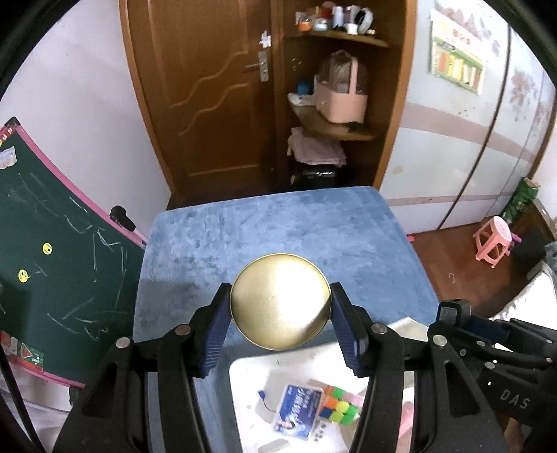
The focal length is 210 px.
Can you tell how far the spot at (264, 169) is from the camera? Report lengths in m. 1.457
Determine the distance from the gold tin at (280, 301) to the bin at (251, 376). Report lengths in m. 0.279
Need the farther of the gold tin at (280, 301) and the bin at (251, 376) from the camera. bin
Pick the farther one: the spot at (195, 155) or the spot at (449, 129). spot at (195, 155)
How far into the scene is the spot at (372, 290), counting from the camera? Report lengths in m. 0.384
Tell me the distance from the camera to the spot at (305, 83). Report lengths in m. 0.953
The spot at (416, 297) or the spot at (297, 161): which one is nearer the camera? spot at (416, 297)
